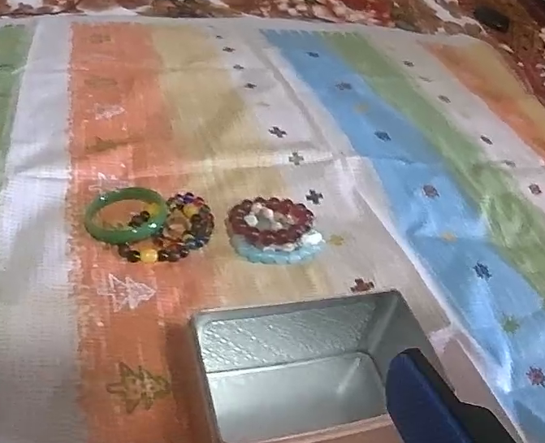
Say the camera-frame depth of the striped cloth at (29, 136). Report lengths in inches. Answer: That's 18.7 in.
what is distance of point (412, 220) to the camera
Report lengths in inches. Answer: Roughly 19.5 in.
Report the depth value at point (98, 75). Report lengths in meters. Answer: Its depth is about 0.595 m.
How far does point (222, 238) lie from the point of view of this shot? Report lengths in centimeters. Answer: Point (222, 238) sits about 43.4 cm away.
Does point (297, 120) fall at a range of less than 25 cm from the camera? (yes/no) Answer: no
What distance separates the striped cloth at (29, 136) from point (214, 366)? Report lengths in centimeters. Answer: About 32.7 cm, straight-line.
